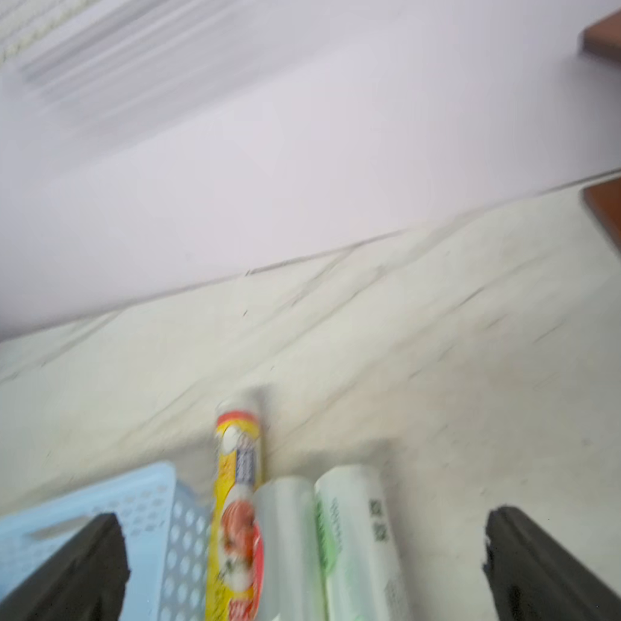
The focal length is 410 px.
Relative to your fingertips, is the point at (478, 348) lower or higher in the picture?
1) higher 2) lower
1
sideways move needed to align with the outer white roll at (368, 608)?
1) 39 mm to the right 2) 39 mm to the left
1
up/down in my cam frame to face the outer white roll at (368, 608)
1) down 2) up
1
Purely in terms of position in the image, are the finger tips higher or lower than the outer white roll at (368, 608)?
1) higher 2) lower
1
